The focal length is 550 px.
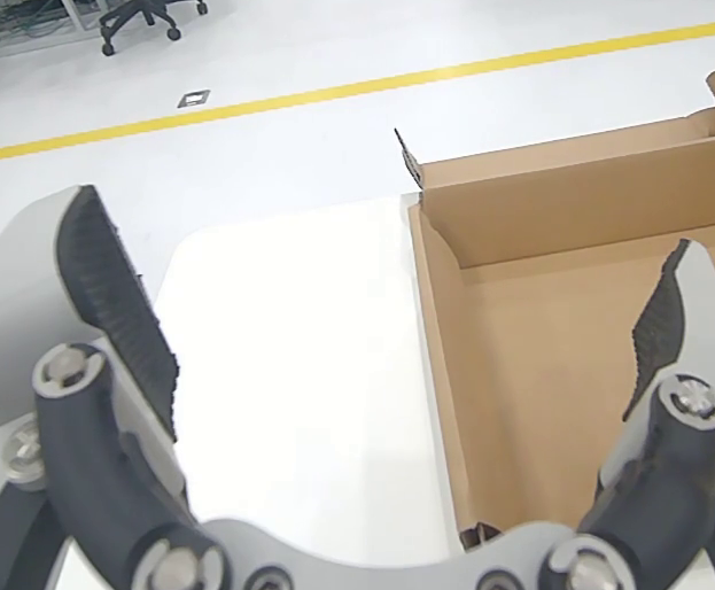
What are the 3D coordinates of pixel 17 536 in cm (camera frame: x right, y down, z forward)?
(-4.8, 3.4, 8.3)

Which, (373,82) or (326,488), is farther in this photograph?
(373,82)

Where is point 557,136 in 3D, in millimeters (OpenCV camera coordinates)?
(630, -496, 1649)

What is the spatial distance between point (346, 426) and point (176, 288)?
0.655ft

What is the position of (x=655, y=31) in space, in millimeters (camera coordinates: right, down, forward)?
(1162, -1012, 1936)

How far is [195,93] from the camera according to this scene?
2329mm

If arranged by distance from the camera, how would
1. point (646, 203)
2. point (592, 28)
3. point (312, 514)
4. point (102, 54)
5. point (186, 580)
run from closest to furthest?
point (186, 580)
point (312, 514)
point (646, 203)
point (592, 28)
point (102, 54)

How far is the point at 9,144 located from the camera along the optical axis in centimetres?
239.3

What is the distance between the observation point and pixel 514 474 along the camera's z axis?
0.297 m

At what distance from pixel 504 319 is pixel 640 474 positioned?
0.304 m

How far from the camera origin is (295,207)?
66.59 inches

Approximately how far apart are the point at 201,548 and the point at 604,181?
0.374 m

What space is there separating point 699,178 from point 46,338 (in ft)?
1.347

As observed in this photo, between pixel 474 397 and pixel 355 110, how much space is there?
182.9 centimetres

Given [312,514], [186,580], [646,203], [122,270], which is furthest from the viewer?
[646,203]

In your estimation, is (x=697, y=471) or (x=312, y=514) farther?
(x=312, y=514)

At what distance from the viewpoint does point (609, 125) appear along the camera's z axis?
1.635 m

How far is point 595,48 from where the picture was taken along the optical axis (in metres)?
1.934

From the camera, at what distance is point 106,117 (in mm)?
2348

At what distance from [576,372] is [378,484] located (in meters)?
0.134

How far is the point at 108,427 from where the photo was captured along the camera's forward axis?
81 mm

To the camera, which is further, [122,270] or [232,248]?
[232,248]

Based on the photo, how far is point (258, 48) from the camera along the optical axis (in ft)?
8.143
